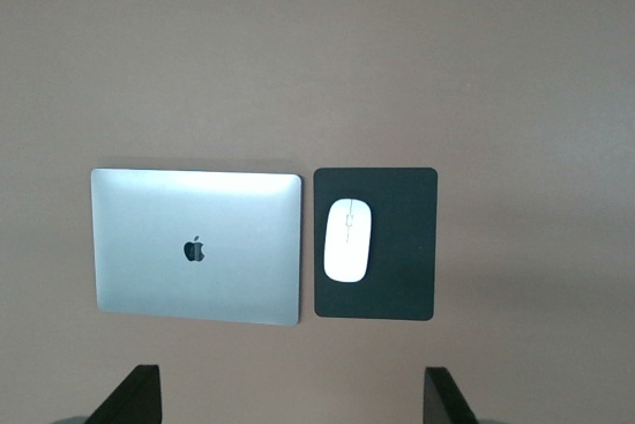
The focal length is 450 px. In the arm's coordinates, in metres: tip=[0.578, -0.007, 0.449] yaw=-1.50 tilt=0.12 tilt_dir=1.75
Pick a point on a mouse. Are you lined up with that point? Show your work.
Mouse: at (346, 240)
Going straight down, the gripper lands at: (351, 234)
Error right in the image ≈ -0.006 m
Error up in the image ≈ -0.009 m
Image right, in the arm's axes = (cos(yaw), sin(yaw)) = (cos(-1.50), sin(-1.50)) = (0.071, -0.997)
Image up, in the arm's axes = (-sin(yaw), cos(yaw)) = (0.997, 0.071)
Move = error right × image right + error up × image up = -0.006 × (0.071, -0.997) + (-0.009) × (0.997, 0.071) = (-0.009, 0.005) m
New position = tip + move = (0.578, -0.007) + (-0.009, 0.005) = (0.569, -0.002) m
Distance to move = √((-0.009)² + 0.005²) = 0.010 m
Lined up (within 0.02 m)? 0.010 < 0.02, so yes
